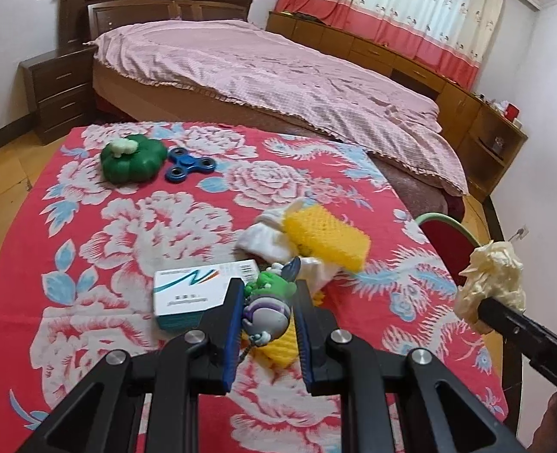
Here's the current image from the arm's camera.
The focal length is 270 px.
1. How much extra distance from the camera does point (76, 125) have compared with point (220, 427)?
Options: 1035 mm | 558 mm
1035 mm
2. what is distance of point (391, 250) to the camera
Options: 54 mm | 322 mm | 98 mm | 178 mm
322 mm
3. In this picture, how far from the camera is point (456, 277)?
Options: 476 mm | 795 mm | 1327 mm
476 mm
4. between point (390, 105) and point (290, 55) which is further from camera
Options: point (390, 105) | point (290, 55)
point (290, 55)
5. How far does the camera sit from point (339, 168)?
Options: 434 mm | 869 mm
434 mm
